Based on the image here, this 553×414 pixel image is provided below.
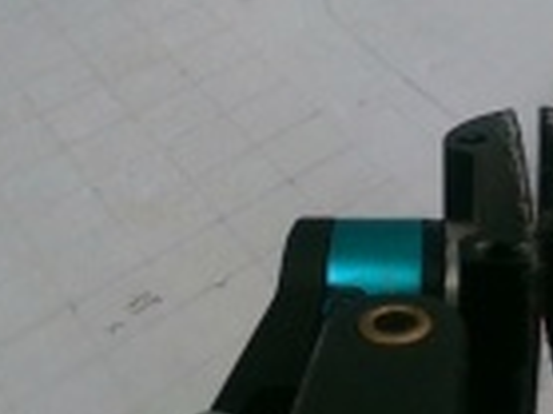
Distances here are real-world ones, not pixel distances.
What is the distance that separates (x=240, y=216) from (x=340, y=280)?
179 mm

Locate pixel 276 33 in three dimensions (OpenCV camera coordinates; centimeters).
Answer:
(0.1, -6.3, 31.5)

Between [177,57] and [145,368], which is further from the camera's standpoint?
[177,57]

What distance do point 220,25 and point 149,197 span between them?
0.275ft

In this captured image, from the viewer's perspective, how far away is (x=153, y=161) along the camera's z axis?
280mm

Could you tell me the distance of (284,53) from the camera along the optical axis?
1.005 feet

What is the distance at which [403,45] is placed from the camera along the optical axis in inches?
11.86

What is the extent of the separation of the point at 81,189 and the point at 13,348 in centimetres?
5.5

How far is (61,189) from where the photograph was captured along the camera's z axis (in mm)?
278

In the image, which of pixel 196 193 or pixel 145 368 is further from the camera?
pixel 196 193

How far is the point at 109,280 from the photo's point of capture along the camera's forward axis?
0.825ft

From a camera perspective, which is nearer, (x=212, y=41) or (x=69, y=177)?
(x=69, y=177)

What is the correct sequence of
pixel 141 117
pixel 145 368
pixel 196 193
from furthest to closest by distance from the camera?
pixel 141 117 > pixel 196 193 > pixel 145 368

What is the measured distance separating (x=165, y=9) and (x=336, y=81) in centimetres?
8.0

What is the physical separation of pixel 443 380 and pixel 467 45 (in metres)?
0.251

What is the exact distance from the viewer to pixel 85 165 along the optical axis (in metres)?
0.284

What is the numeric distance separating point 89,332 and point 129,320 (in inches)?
0.40

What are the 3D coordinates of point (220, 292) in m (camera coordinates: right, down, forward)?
(-0.014, 0.023, 0.243)

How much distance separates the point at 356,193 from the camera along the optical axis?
0.259m

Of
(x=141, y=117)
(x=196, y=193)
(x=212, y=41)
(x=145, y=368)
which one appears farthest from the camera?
(x=212, y=41)

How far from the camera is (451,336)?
66mm

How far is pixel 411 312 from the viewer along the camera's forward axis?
7.0 centimetres

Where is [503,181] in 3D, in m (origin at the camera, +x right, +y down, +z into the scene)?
(0.022, -0.002, 0.082)
